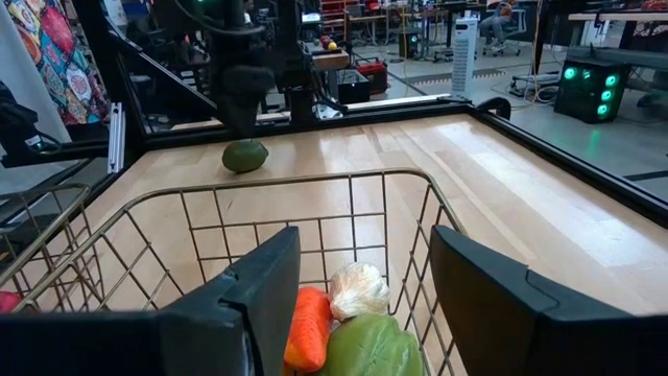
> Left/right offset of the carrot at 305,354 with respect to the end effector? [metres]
Left 0.025 metres
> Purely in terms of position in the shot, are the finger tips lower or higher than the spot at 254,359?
Higher
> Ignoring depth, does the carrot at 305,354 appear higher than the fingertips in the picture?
No
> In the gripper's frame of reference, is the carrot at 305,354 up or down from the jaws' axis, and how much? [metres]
Down 0.081 metres
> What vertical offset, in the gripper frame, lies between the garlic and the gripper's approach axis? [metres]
Down 0.077 metres
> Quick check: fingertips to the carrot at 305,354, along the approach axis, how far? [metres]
0.034 metres
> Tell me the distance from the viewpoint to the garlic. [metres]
0.211 metres
